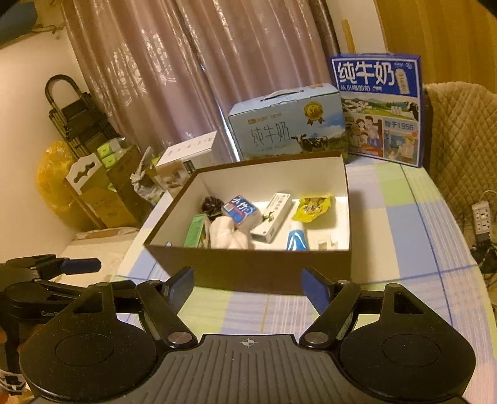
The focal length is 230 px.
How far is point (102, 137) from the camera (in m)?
1.631
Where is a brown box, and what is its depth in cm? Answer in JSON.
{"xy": [268, 269], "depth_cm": 32.1}
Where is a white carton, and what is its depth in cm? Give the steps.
Position in the image: (278, 208)
Endpoints: (263, 211), (282, 223)
Apparent size = √((282 − 263)² + (223 − 211)²) = 22 px
True size ≈ 4.8 cm
Distance from the camera = focal length × true size / apparent size = 230 × 4.8 / 22 = 50.2 cm
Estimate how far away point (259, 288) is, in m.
0.369
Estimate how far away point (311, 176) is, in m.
0.477
